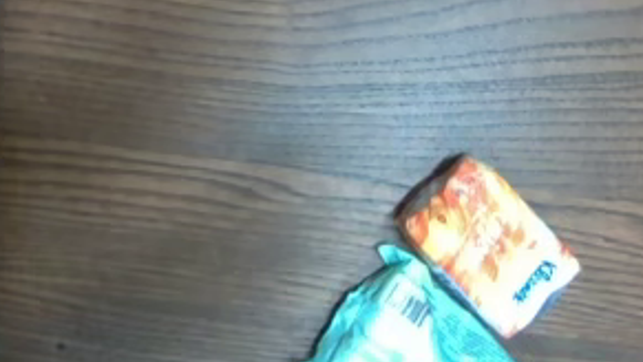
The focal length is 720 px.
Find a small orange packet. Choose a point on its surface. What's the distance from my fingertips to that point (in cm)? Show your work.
Where the fingertips would meet: pixel (317, 335), depth ≈ 9.5 cm
Small orange packet: pixel (471, 226), depth ≈ 33.8 cm
Ahead = object depth − fingertip depth = 33.8 − 9.5 = 24.3 cm
Right of the fingertips ≈ 7.0 cm
Down from the fingertips ≈ 3.4 cm
Distance = √(ahead² + right² + down²) = √(24.3² + 7.0² + 3.4²) = 25.5 cm
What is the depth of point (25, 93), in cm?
35.2
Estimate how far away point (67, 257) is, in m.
0.348
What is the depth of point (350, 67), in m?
0.367
